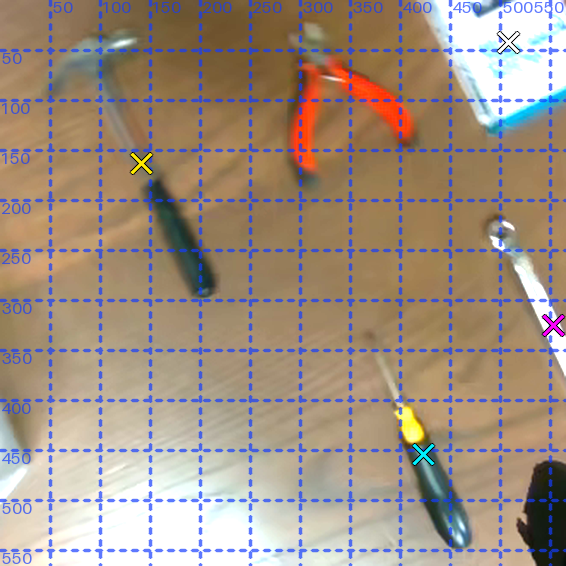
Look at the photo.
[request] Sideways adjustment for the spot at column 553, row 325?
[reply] 20.2cm to the right
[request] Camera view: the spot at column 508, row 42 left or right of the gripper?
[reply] Right
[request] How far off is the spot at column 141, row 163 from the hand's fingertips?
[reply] 31.2cm
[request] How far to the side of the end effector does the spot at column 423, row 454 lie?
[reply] 10.9cm to the right
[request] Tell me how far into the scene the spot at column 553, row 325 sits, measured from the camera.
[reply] 37.8cm
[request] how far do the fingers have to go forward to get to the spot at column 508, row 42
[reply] 33.2cm
